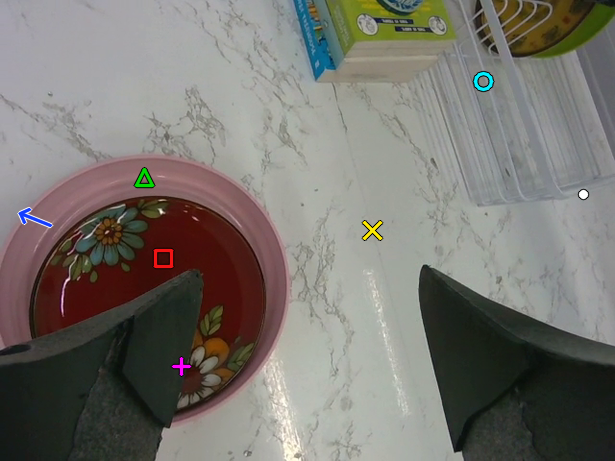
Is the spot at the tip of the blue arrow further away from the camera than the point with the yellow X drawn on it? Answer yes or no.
No
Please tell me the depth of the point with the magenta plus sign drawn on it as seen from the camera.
Its depth is about 125mm.
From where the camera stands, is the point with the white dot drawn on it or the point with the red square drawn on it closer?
Pretty sure it's the point with the red square drawn on it.
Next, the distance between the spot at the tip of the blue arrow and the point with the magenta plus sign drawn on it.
Just about 229mm.
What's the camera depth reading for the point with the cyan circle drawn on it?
523mm or so.
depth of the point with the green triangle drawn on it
295mm from the camera.
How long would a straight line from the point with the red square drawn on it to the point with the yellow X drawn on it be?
roughly 206mm
